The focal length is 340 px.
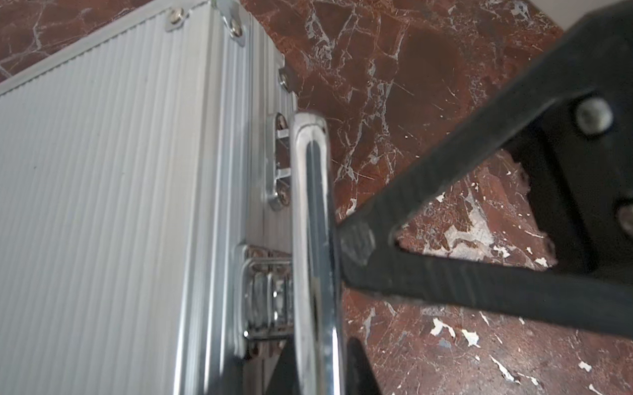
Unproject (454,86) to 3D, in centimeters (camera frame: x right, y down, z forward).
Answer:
(12.9, -9.8, 30.6)

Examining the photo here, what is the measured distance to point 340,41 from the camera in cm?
30.8

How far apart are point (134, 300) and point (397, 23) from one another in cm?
32.6

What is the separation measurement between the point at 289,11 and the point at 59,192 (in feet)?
0.88

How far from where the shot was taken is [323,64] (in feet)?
0.98

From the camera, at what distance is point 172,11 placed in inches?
4.34

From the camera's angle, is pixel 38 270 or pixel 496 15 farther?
pixel 496 15

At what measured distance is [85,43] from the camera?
0.13 m

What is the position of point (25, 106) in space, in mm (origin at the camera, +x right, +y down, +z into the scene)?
(-113, -34, 131)

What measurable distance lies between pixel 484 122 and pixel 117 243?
9.7 cm

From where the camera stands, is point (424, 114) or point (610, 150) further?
point (424, 114)

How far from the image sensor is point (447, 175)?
3.03 inches

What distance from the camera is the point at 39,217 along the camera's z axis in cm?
11.0

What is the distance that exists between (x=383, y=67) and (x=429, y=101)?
51 millimetres

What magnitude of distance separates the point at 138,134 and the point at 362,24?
0.28 m

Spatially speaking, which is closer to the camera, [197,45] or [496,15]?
[197,45]

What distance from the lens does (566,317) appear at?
6.6 centimetres

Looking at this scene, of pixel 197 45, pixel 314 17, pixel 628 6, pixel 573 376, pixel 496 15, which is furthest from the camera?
pixel 496 15

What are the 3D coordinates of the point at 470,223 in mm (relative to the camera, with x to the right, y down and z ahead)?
(121, 18, 266)

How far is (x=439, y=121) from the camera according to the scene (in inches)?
11.51

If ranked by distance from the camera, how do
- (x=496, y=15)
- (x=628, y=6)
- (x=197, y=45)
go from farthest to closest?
1. (x=496, y=15)
2. (x=197, y=45)
3. (x=628, y=6)

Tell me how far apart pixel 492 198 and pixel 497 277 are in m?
0.23

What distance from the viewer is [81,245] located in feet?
0.33
